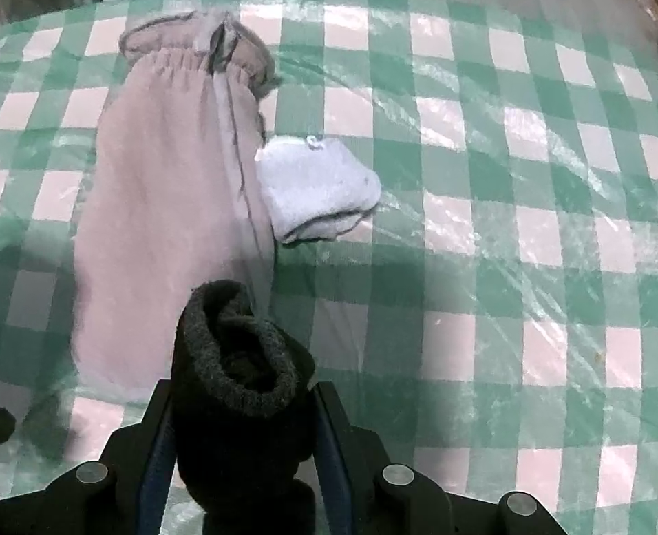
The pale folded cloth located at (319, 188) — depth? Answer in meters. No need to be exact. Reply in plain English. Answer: The z-distance from the camera to the pale folded cloth located at (319, 188) is 0.19 meters.
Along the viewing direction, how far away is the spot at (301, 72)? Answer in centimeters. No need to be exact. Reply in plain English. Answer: Looking through the camera, the spot at (301, 72) is about 26 centimeters away.
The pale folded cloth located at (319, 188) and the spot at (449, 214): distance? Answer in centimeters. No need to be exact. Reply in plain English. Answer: The 3D distance between the pale folded cloth located at (319, 188) and the spot at (449, 214) comes to 9 centimeters.
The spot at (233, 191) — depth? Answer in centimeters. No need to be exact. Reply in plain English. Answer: The camera is separated from the spot at (233, 191) by 20 centimeters.
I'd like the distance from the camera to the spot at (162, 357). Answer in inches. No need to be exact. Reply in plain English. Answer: The range from the camera to the spot at (162, 357) is 7 inches.
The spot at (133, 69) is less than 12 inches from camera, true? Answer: Yes
